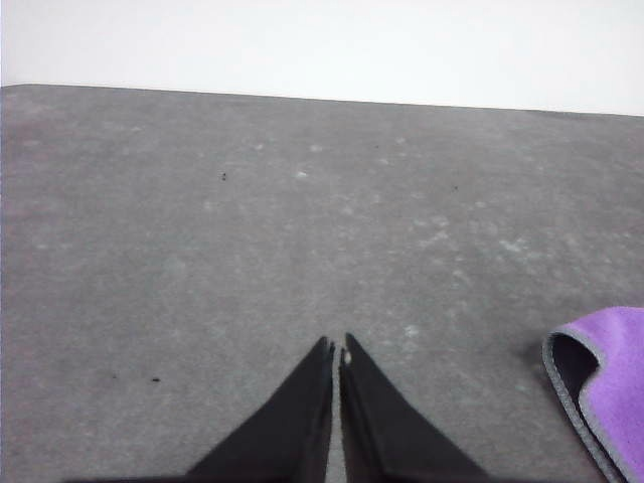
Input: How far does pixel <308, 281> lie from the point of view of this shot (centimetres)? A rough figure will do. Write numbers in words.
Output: Thirty-three centimetres
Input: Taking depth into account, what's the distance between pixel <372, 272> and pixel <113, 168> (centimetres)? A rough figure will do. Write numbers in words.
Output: Twenty-nine centimetres
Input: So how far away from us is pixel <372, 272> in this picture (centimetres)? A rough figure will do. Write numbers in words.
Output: Thirty-five centimetres
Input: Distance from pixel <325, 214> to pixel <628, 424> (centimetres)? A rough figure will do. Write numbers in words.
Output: Twenty-seven centimetres
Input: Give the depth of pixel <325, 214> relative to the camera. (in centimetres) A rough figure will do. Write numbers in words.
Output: Forty-one centimetres
